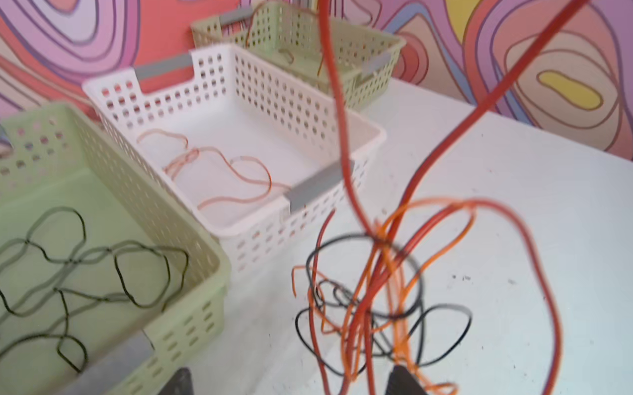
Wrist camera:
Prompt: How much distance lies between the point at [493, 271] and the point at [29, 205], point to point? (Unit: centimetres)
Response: 48.8 centimetres

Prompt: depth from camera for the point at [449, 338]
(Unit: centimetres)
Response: 29.0 centimetres

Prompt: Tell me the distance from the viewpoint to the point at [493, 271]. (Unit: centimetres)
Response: 34.4 centimetres

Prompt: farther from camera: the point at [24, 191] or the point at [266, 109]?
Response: The point at [266, 109]

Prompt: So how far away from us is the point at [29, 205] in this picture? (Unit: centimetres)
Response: 33.6 centimetres

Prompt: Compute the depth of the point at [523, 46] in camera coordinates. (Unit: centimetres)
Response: 56.2 centimetres

